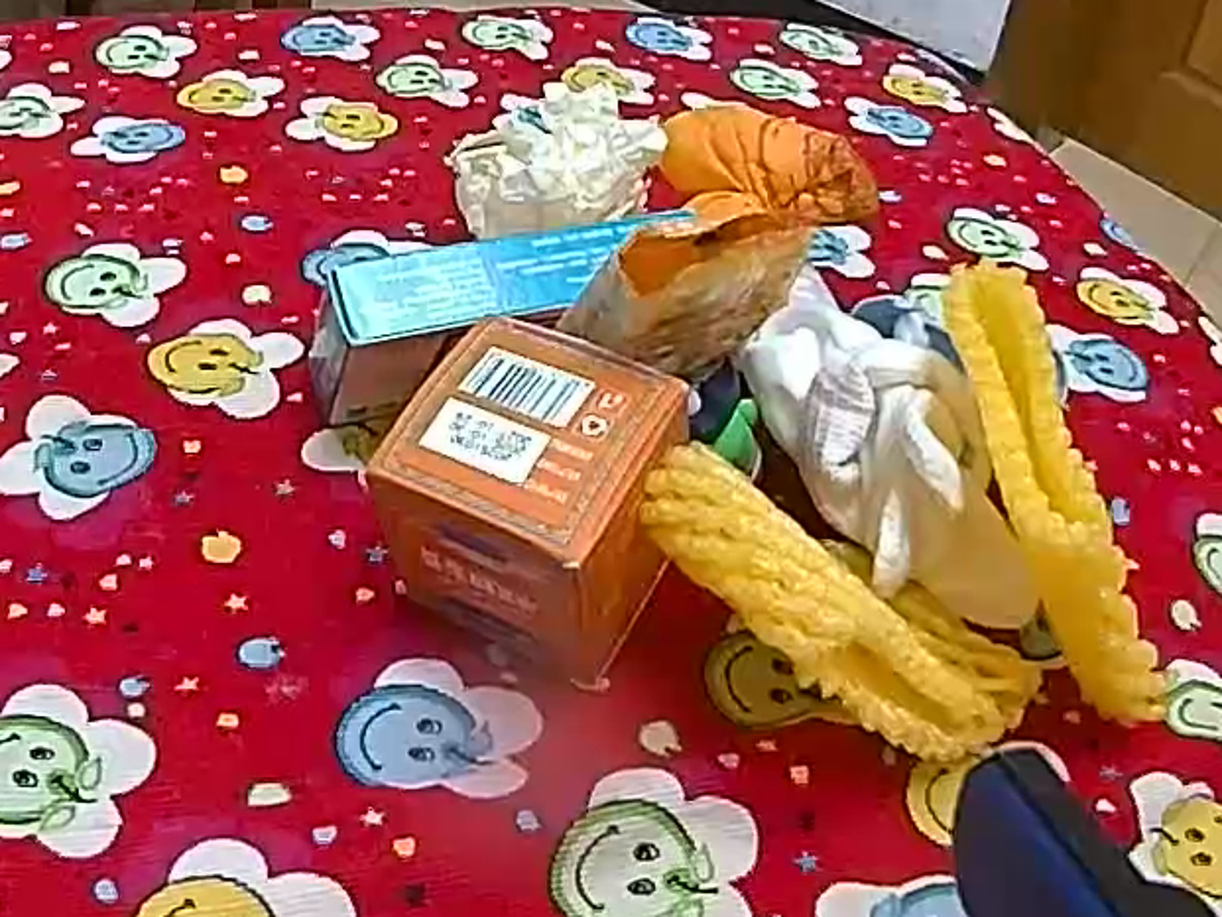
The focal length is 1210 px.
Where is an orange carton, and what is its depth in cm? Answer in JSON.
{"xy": [506, 477], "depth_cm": 20.9}
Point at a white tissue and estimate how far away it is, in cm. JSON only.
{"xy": [561, 156], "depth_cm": 32.0}
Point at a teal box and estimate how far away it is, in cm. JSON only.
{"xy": [386, 317], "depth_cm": 25.3}
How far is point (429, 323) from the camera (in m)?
0.25
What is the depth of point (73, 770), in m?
0.21
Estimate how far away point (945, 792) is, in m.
0.22
